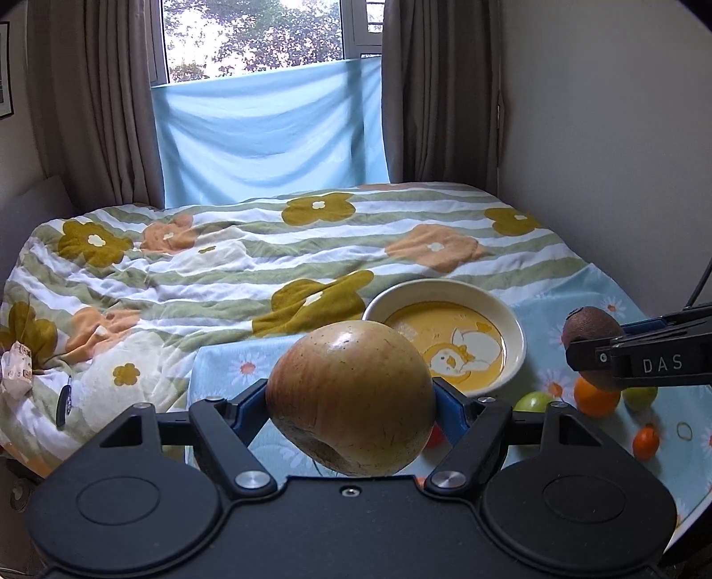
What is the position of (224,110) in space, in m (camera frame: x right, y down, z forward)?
(-0.583, -0.912, 1.252)

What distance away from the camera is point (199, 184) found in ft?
4.703

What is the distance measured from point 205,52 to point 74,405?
150.2cm

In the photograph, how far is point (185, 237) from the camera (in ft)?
3.493

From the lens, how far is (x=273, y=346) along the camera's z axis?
41.2cm

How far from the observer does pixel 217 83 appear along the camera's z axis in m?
1.164

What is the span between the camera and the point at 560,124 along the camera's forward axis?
2.979 feet

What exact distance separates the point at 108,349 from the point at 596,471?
2.866 feet

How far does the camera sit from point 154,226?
113.2 cm

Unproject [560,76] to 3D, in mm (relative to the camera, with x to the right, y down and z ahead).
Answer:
(767, -849, 805)

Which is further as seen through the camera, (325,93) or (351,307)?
(325,93)

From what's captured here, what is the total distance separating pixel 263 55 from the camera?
1.152 m

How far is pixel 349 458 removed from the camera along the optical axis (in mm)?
110

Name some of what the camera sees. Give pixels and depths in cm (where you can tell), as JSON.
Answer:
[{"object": "small orange fruit", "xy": [645, 441]}, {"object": "cream bowl", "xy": [512, 321], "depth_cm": 38.0}, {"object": "green fruit", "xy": [534, 401], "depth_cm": 27.1}, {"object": "large apple", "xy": [352, 397], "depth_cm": 10.5}, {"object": "striped flower quilt", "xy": [223, 267], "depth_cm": 91.1}, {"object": "pale blue daisy cloth", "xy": [232, 356], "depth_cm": 39.9}]

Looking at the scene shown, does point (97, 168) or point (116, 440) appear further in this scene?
point (97, 168)

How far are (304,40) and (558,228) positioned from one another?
4.529ft

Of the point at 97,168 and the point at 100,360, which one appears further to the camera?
the point at 97,168

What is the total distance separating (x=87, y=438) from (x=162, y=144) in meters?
1.361
